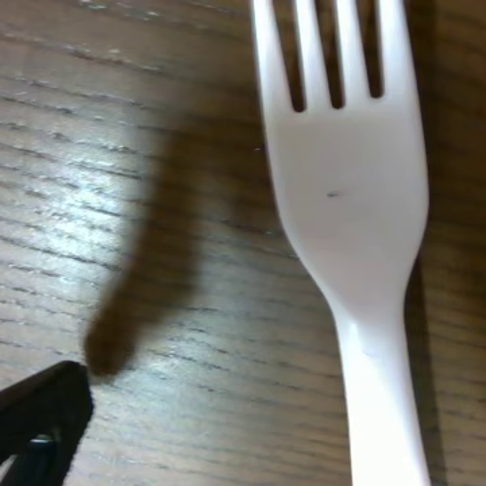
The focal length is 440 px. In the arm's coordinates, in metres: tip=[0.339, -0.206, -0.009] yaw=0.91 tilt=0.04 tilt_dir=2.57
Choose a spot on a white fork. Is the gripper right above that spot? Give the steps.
White fork: pixel (346, 153)
Where the gripper would land: (289, 389)
Offset right in the picture ≈ 0.009 m
Offset up in the picture ≈ 0.054 m
Picture right, in the arm's axes = (cos(yaw), sin(yaw)) = (cos(0.91), sin(0.91)) = (0.614, 0.790)
Picture up, in the arm's axes = (-sin(yaw), cos(yaw)) = (-0.790, 0.614)
Move = offset right × picture right + offset up × picture up = 0.009 × (0.614, 0.790) + 0.054 × (-0.790, 0.614) = (-0.037, 0.040) m
Goal = tip + move = (0.339, -0.206) + (-0.037, 0.040) = (0.302, -0.166) m
Distance to move = √((-0.037)² + 0.040²) = 0.054 m
Lined up (within 0.02 m)? 0.054 ≥ 0.02, so no
